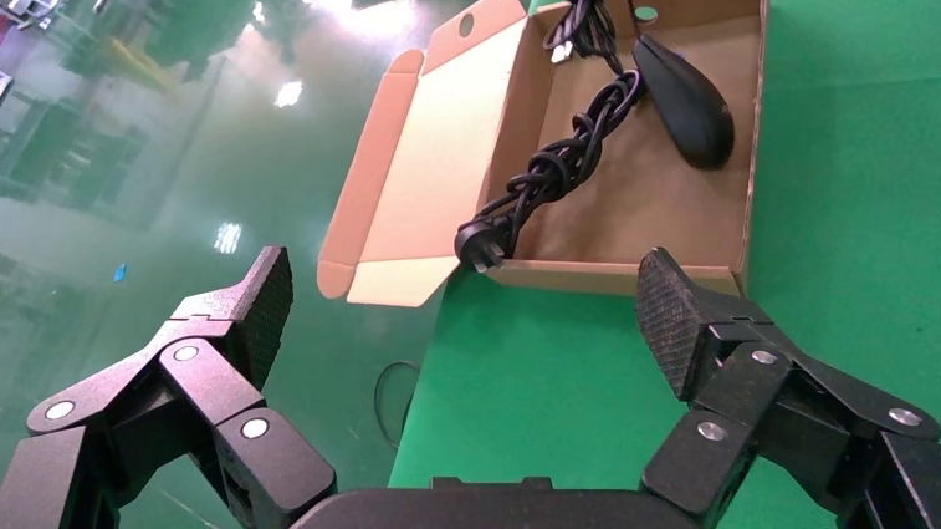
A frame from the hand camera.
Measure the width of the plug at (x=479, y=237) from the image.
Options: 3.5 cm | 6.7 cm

3.5 cm

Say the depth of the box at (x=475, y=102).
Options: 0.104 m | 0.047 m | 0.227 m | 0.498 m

0.498 m

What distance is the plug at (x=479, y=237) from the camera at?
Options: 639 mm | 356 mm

356 mm

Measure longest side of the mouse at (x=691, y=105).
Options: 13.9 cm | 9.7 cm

9.7 cm

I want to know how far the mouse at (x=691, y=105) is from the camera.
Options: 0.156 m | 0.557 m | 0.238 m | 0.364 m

0.364 m

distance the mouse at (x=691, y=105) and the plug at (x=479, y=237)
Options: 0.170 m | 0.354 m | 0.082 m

0.170 m

